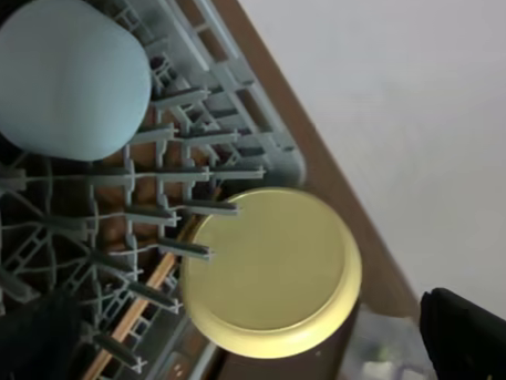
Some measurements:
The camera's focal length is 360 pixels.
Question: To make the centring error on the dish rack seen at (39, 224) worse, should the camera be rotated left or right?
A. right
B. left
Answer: A

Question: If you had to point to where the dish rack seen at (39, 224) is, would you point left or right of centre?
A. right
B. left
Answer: B

